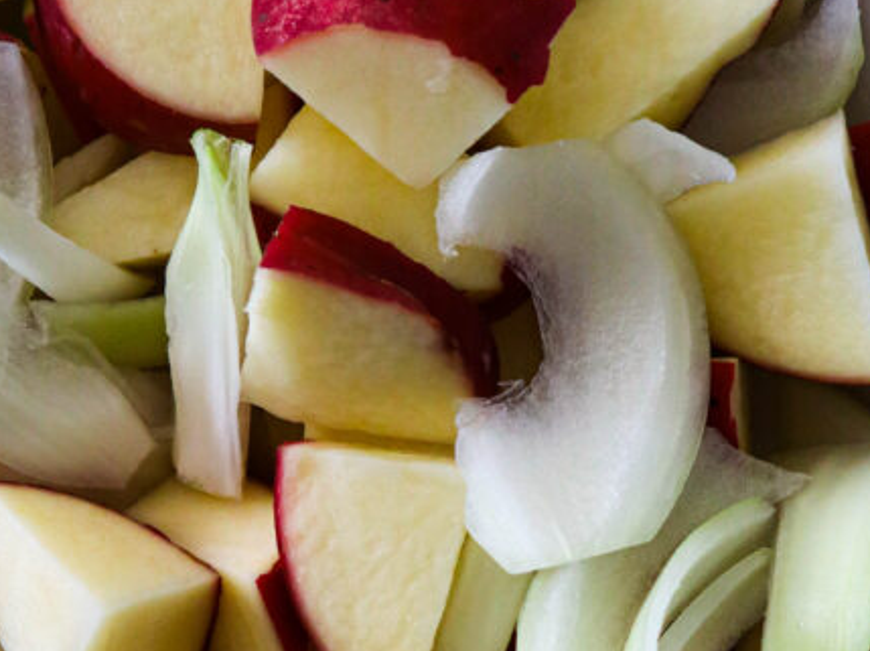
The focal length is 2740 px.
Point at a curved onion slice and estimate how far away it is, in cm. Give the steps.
Location: (593, 357)
Opposite edges: (572, 142), (589, 558)
Size in the image = √((589 - 572)² + (558 - 142)²) = 416 px
Physical size ≈ 6.4 cm
Depth = focal length × physical size / size in the image = 2740 × 6.4 / 416 = 42.2 cm
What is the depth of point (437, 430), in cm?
43.1
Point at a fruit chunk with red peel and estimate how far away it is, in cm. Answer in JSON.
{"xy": [404, 29], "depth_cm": 40.5}
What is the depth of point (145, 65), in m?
0.431
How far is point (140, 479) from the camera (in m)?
0.448
